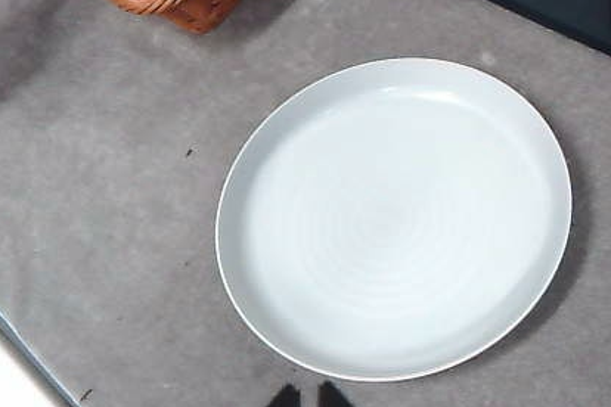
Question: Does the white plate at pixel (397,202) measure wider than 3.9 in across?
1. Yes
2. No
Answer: 1

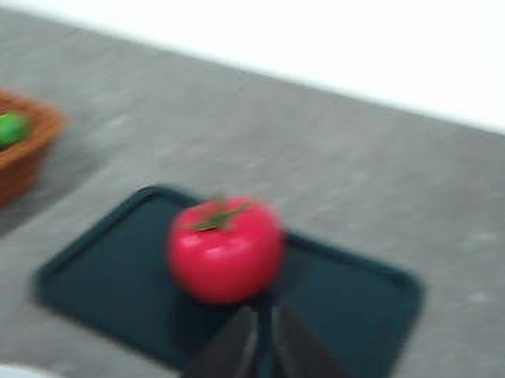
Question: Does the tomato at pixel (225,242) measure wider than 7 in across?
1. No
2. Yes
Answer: 1

